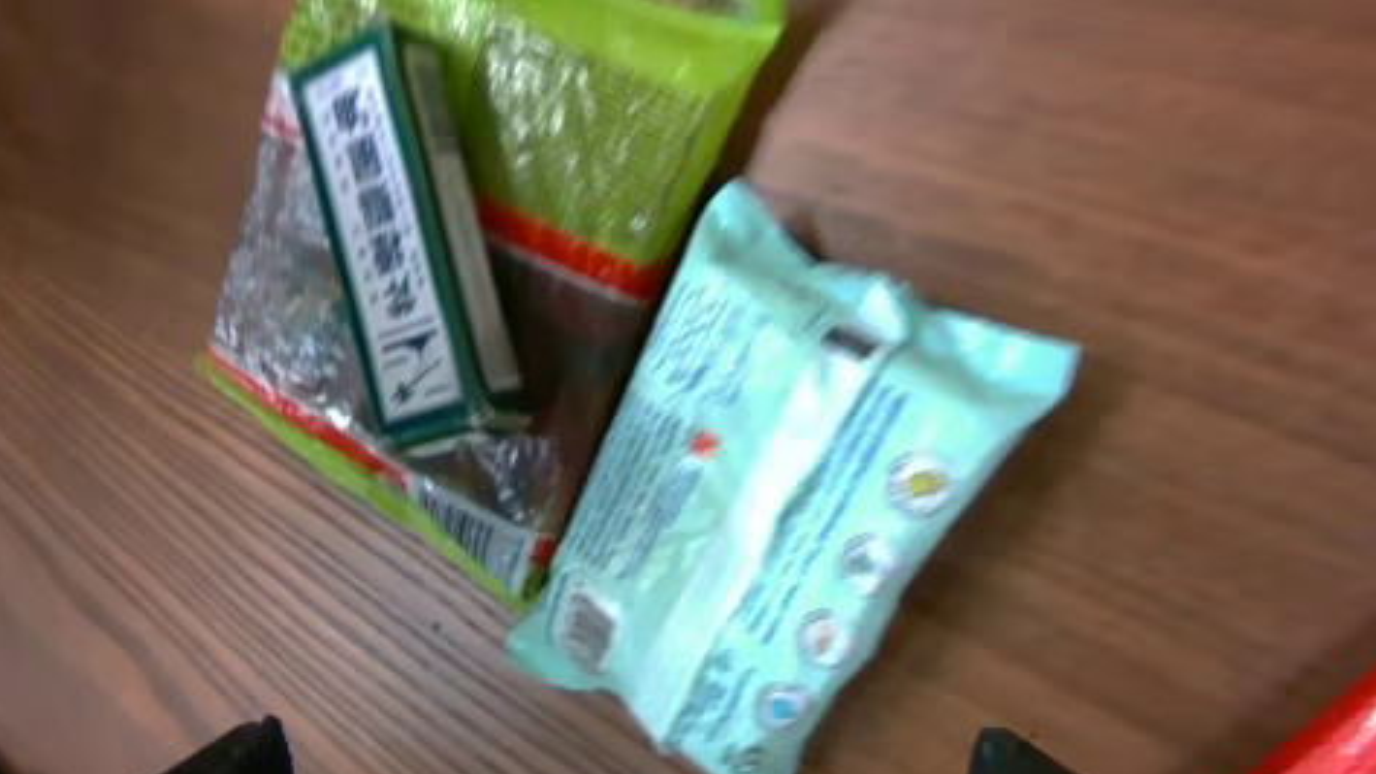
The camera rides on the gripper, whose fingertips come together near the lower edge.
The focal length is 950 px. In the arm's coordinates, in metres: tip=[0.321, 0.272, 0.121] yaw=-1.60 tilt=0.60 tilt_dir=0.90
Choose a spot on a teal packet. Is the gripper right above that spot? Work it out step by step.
Teal packet: at (830, 403)
Going straight down, the gripper lands at: (883, 567)
Offset right in the picture ~ -0.012 m
Offset up in the picture ~ 0.032 m
Picture right, in the arm's axes = (cos(yaw), sin(yaw)) = (cos(-1.60), sin(-1.60)) = (-0.029, -1.000)
Picture up, in the arm's axes = (-sin(yaw), cos(yaw)) = (1.000, -0.029)
Move = offset right * picture right + offset up * picture up = -0.012 * (-0.029, -1.000) + 0.032 * (1.000, -0.029) = (0.032, 0.011) m
Target = tip + move = (0.321, 0.272) + (0.032, 0.011) = (0.353, 0.283) m
Length of the move = sqrt(0.032**2 + 0.011**2) = 0.034 m
Lined up (within 0.02 m)? 0.034 >= 0.02, so no
